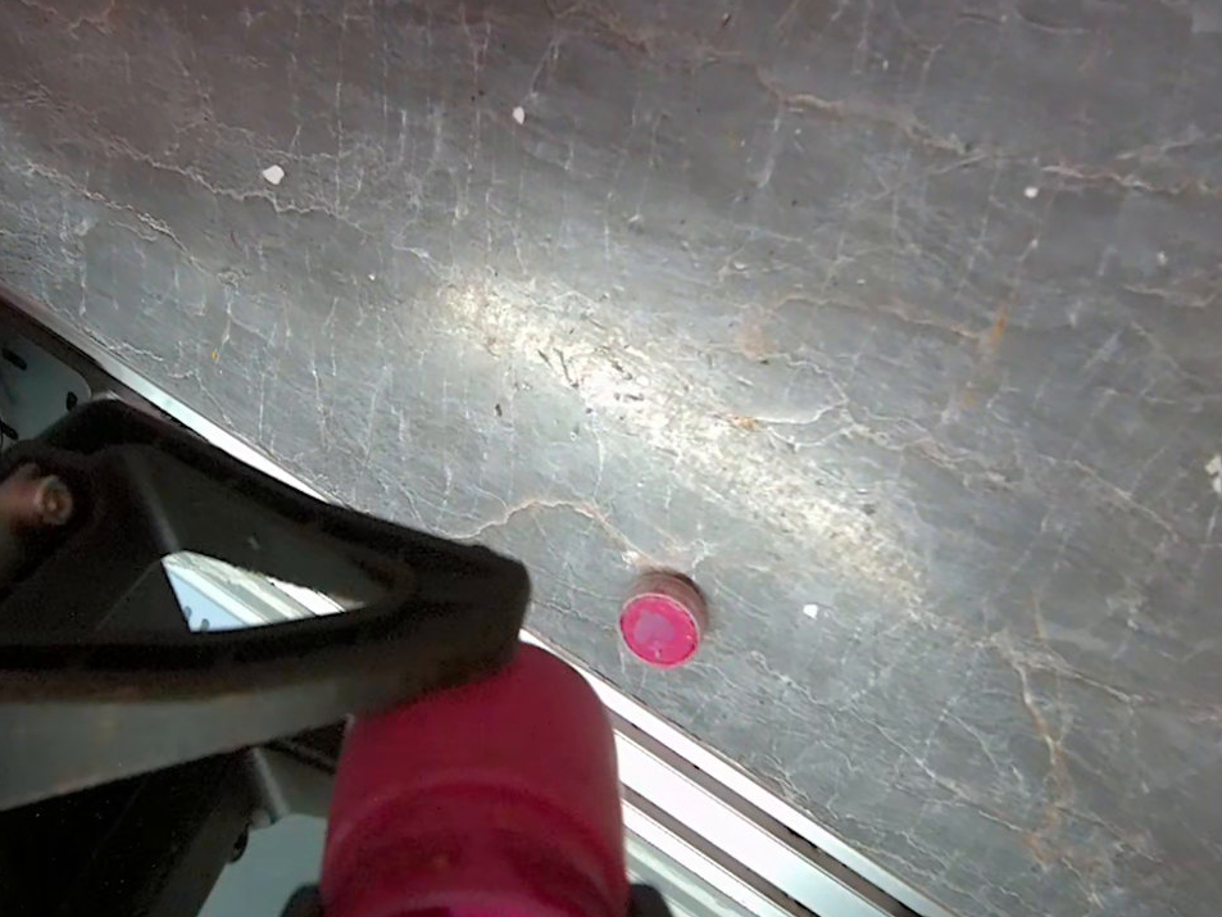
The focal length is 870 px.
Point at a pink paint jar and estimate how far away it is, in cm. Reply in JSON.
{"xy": [477, 834], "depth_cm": 8.0}
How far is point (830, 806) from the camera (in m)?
0.348
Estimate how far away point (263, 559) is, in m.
0.122
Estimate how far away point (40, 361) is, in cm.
40.8
